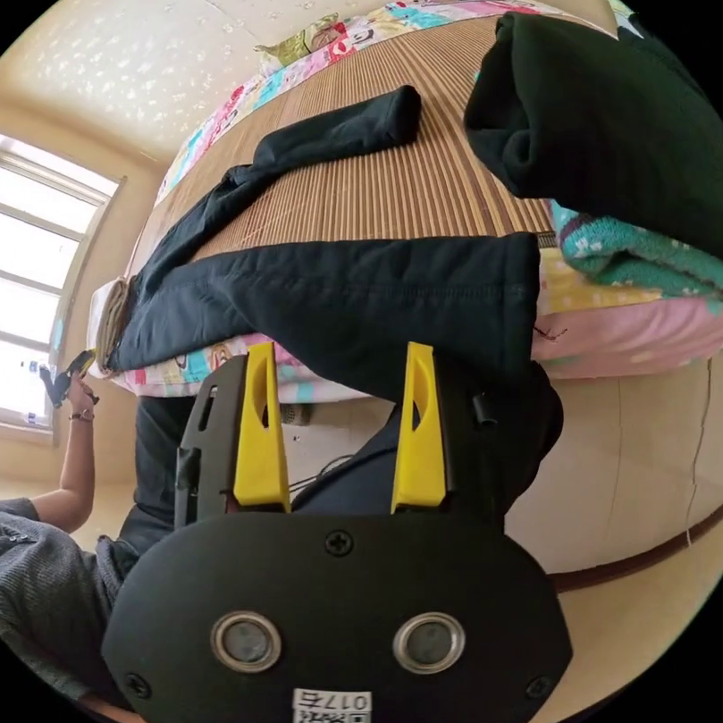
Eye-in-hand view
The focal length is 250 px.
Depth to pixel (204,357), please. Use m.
0.324 m
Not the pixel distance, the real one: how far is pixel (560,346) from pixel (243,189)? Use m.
0.500 m
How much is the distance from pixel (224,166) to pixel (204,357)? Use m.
0.542 m
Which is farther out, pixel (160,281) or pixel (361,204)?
Pixel (160,281)
